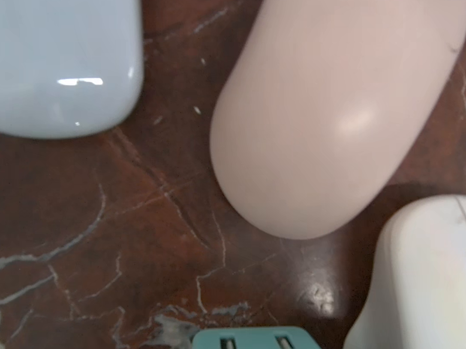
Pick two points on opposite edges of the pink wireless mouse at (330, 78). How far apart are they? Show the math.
Actual size ≈ 5.1 cm
Edges: (246, 41), (426, 120)
Apparent size = sqrt((426 - 246)^2 + (120 - 41)^2) = 197 px
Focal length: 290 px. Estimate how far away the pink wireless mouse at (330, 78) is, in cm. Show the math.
Depth = focal length * actual size / apparent size = 290 * 5.1 / 197 = 7.5 cm
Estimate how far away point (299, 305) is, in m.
0.11
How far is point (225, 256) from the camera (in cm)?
10.2
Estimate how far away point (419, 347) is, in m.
0.08
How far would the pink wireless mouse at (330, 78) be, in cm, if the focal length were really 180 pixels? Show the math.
Depth = focal length * actual size / apparent size = 180 * 5.1 / 197 = 4.7 cm
